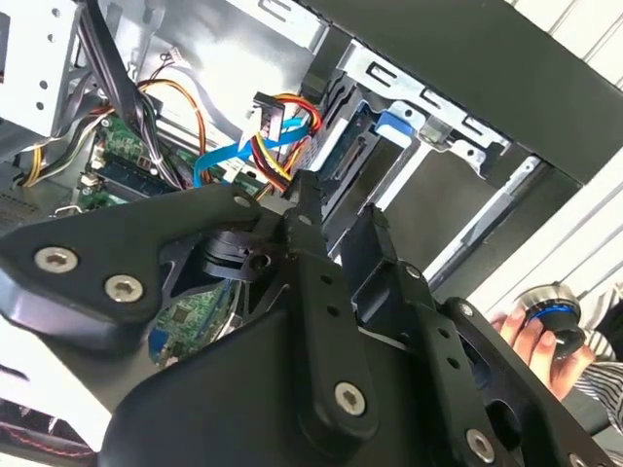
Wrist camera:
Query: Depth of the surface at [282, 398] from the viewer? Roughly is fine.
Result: 0.07 m
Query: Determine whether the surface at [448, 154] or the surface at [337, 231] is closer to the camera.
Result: The surface at [337, 231]
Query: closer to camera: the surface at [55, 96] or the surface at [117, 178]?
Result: The surface at [55, 96]
